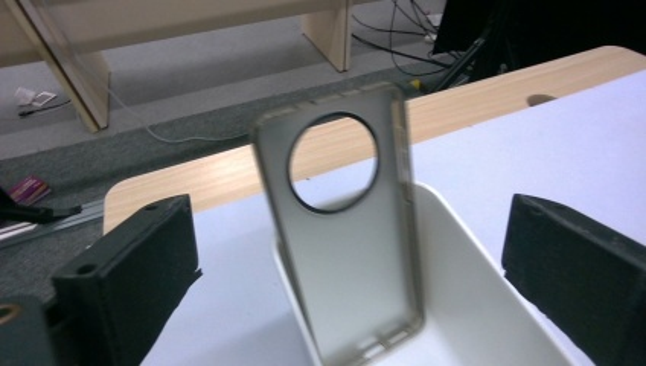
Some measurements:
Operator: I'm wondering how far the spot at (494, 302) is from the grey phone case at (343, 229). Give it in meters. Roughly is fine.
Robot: The distance is about 0.08 metres.
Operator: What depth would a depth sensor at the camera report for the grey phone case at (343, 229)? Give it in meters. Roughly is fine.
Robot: 0.17 metres from the camera.
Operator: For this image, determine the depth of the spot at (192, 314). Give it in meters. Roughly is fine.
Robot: 0.24 metres.
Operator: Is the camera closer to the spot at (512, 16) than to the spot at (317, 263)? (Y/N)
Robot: N
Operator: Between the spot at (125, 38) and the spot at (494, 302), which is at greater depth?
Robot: The spot at (125, 38) is farther.
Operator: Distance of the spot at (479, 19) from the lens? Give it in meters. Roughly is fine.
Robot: It's 1.33 metres away.
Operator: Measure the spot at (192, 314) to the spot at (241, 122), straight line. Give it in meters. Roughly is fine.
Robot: About 1.34 metres, straight-line.
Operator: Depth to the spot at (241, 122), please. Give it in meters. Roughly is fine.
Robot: That's 1.50 metres.
